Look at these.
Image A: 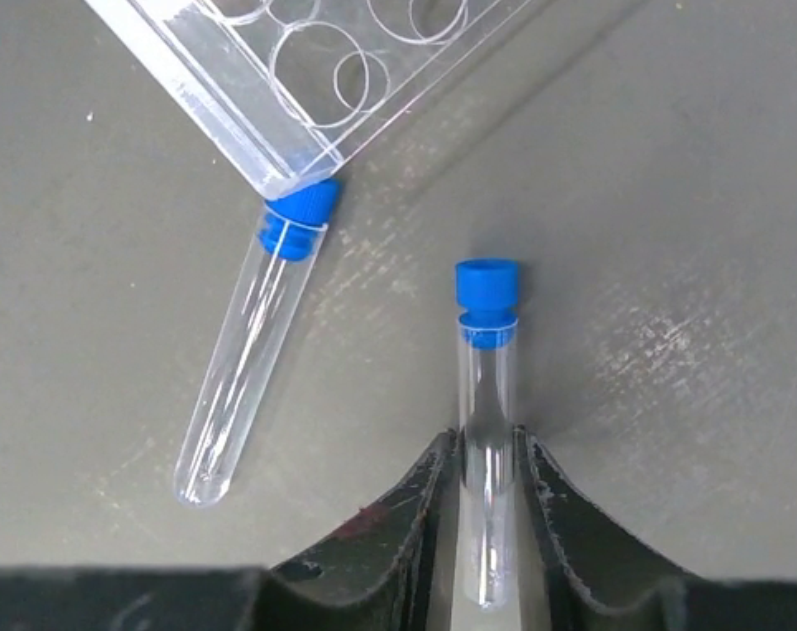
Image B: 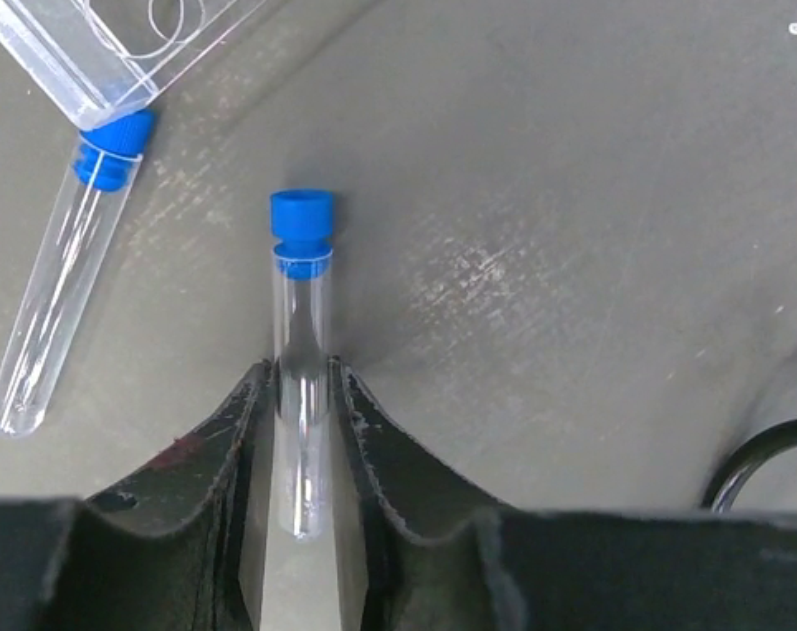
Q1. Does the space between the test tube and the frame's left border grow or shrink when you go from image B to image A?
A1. grow

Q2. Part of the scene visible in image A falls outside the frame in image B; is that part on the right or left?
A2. left

